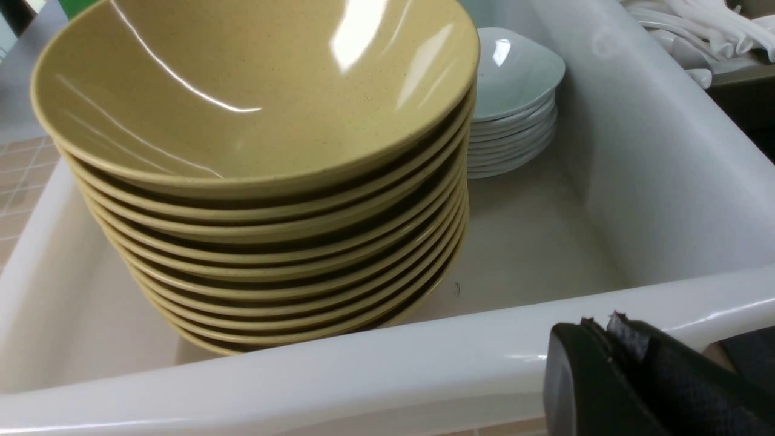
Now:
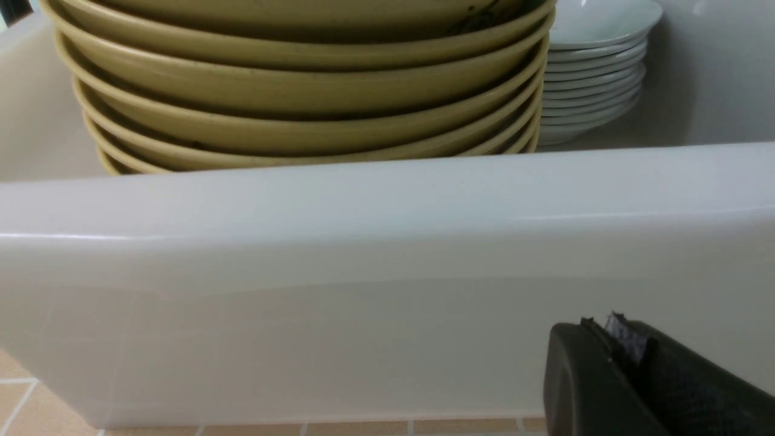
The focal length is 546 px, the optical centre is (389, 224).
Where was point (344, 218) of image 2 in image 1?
[336, 387]
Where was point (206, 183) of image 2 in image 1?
[246, 366]
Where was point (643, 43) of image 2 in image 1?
[551, 99]
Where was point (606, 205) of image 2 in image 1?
[488, 361]
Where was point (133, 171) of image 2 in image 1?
[175, 314]
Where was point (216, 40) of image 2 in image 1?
[233, 258]
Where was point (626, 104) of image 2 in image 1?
[543, 145]
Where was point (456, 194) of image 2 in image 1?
[401, 361]
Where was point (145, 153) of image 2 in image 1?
[185, 307]
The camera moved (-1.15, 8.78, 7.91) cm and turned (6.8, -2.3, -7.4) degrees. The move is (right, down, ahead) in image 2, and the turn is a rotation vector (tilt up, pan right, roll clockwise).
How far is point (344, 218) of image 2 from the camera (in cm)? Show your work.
Match in image 1: (336, 387)
Lens distortion: small
With the camera's turn undone = (336, 387) rotated by (-6.8, 2.3, 7.4) degrees = (331, 452)
Parallax in y = 452 - 218 = 234 px
Pixels from centre = 452 - 224 = 228 px
Depth = (focal length * move down - pixels from centre * move ahead) / parallax = (546 * 8.78 - 228 * 7.91) / 234 = (4793.88 - 1803.48) / 234 = 2990.4 / 234 = 12.8 cm
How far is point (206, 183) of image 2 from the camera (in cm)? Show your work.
Match in image 1: (246, 366)
Lens distortion: small
With the camera's turn undone = (246, 366) rotated by (-6.8, 2.3, 7.4) degrees = (243, 417)
Parallax in y = 417 - 183 = 234 px
Pixels from centre = 417 - 224 = 193 px
Depth = (focal length * move down - pixels from centre * move ahead) / parallax = (546 * 8.78 - 193 * 7.91) / 234 = (4793.88 - 1526.63) / 234 = 3267.25 / 234 = 14.0 cm
